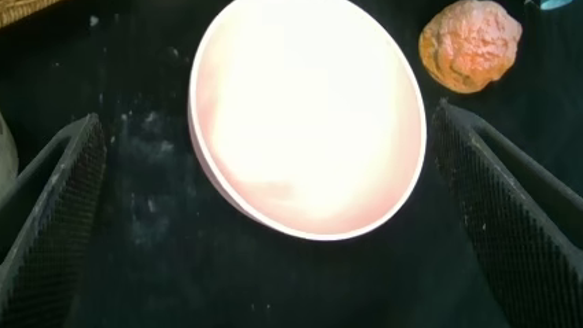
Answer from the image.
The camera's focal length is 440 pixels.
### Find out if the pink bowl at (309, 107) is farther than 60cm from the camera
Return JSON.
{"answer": false}

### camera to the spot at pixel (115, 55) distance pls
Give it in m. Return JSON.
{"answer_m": 0.273}

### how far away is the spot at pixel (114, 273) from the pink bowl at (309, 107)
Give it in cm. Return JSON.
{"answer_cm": 16.7}

